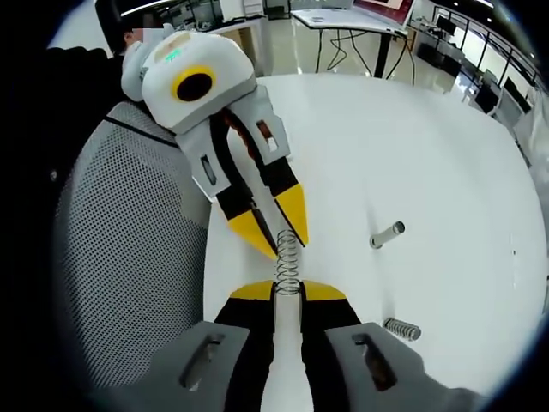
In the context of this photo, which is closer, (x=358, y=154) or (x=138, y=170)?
(x=138, y=170)

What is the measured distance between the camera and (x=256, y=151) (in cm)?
13.4

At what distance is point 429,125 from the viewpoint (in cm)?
26.0

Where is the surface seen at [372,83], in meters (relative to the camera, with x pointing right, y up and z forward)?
(0.220, 0.288, 0.329)

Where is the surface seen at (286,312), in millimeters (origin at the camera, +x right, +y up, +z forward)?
(5, -113, 164)

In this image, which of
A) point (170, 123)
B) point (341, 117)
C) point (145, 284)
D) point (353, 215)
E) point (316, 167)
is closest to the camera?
point (170, 123)

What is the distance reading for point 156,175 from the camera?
174mm

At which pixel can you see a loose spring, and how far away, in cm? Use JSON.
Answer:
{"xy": [401, 327], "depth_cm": 11.1}

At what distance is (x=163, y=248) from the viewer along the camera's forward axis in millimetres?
172

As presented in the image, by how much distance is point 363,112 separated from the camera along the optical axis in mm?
281

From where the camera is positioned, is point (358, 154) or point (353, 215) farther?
point (358, 154)

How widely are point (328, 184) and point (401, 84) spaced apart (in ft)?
1.352

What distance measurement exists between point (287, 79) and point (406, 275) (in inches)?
17.08

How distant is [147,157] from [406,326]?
1.042 ft

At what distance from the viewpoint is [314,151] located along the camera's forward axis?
248 millimetres

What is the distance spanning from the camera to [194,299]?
19.2 centimetres

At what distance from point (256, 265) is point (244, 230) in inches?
2.77

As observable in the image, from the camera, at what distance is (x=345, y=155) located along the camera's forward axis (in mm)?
241
